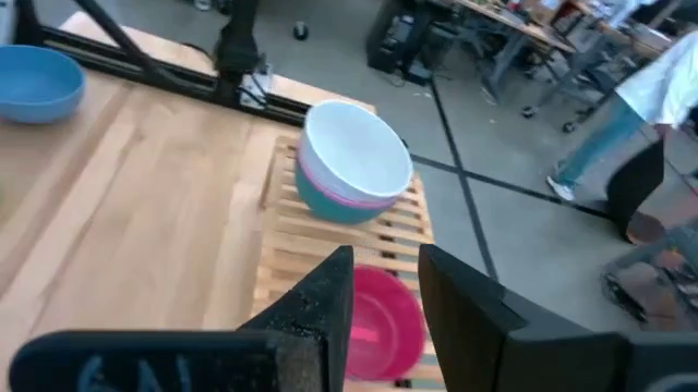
Compute the distance along the gripper's forward axis from the finger tips to the white bowl near (x=352, y=151).
(A) 39.2 cm
(B) 62.1 cm
Answer:
A
Q: lateral offset of the white bowl near (x=352, y=151) from the end effector's fingertips. [cm]
Answer:
left 0.9 cm
Let me know the depth of the pink bowl near (x=388, y=330).
(A) 40.0 cm
(B) 25.0 cm
Answer:
A
Shift needed to aim at the pink bowl near (x=388, y=330), excluding any forward motion?
(A) right 3.2 cm / up 22.5 cm
(B) left 3.2 cm / up 22.5 cm
(C) left 3.2 cm / down 22.5 cm
(D) right 3.2 cm / down 22.5 cm
Answer:
D
Does reaching the teal bowl near (x=328, y=210) mean moving the hand left or right?
(A) left
(B) right
Answer:
A
